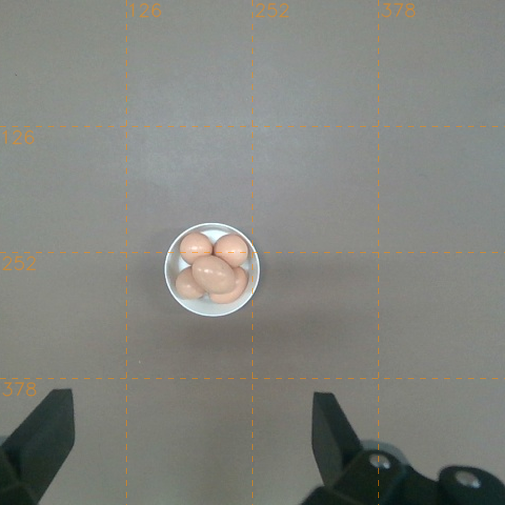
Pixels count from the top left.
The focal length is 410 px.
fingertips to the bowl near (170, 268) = 36.8 cm
